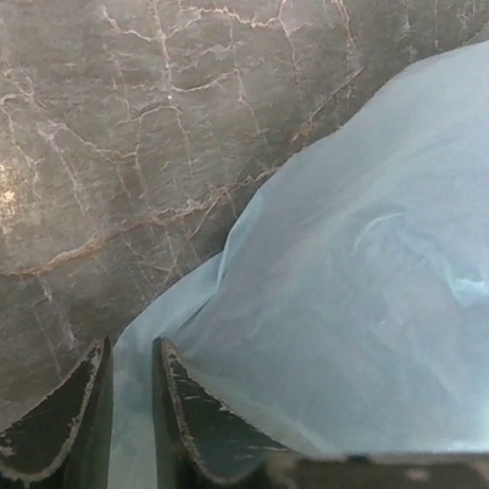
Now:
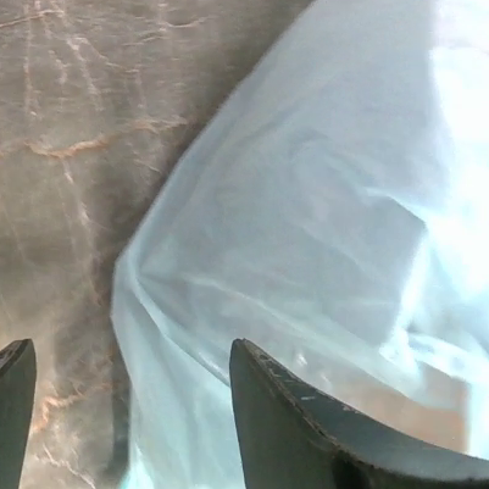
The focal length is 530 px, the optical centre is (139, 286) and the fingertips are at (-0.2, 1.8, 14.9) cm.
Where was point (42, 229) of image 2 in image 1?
[16, 362]
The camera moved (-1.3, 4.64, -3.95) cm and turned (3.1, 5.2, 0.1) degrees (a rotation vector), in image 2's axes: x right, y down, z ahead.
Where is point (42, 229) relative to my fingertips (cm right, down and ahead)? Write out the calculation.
In image 1: (16, 362)
Lens distortion: small
Without the rotation = (16, 362) rotated by (-3.1, -5.2, -0.1) degrees = (-37, 394)
Shift in y = 394 - 229 = 165 px
Pixels from centre = 394 - 286 = 108 px
Depth = (focal length · move down - pixels from centre · move ahead) / shift = (530 · 4.64 - 108 · (-3.95)) / 165 = (2459.2 - (-426.6)) / 165 = 2885.8 / 165 = 17.5 cm
Right of the camera = (x - centre x) · depth / focal length = (42 - 139) · 17.5 / 530 = -3.2 cm
Down from the camera = (y - centre y) · depth / focal length = (229 - 286) · 17.5 / 530 = -1.9 cm
From the fingertips = (right, down, depth) - fingertips = (-3.2, -1.9, 17.5) - (-0.2, 1.8, 14.9) = (-3.0, -3.7, 2.6) cm
Would the fingertips close on that exact spot? no
